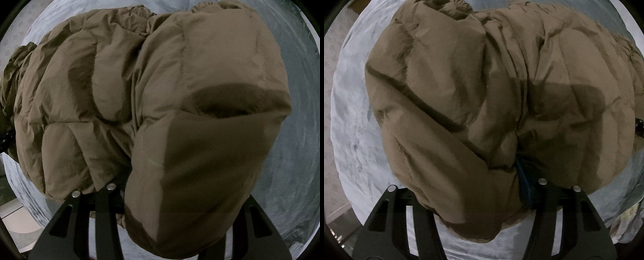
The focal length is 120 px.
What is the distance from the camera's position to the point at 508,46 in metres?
0.091

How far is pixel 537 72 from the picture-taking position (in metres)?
0.097

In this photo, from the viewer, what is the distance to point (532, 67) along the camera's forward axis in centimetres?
9.6

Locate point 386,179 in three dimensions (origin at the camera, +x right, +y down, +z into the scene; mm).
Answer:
(-210, 110, 187)

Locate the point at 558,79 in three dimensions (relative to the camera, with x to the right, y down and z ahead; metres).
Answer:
(0.071, -0.047, 0.093)

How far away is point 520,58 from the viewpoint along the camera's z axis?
9.2cm

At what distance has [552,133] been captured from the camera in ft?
0.333

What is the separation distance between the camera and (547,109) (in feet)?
0.332

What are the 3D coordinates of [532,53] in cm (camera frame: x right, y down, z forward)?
(4.6, -7.1, 9.2)

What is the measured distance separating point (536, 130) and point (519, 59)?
0.065 m

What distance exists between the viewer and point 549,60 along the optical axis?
3.61 inches

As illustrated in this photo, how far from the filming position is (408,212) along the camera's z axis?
6.59 inches

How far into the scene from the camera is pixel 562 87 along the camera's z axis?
0.305ft
